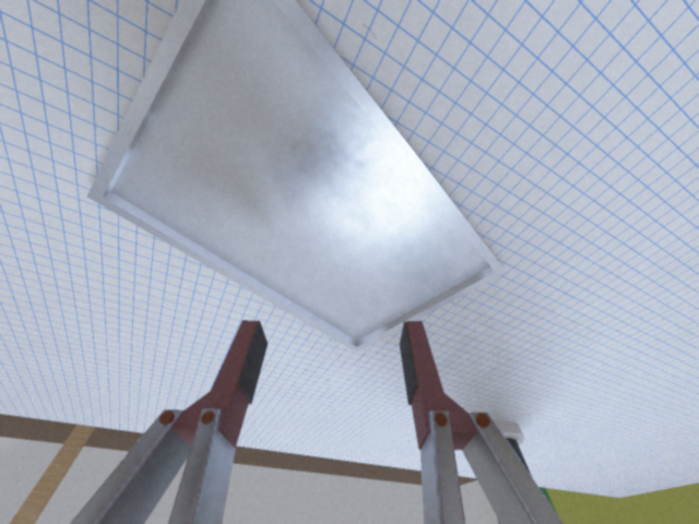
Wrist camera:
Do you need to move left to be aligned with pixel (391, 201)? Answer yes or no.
no
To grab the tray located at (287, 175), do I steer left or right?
left
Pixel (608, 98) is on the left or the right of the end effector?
right
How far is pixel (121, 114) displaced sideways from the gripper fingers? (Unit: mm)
left 114 mm
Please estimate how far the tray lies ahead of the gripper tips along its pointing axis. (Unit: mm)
77 mm
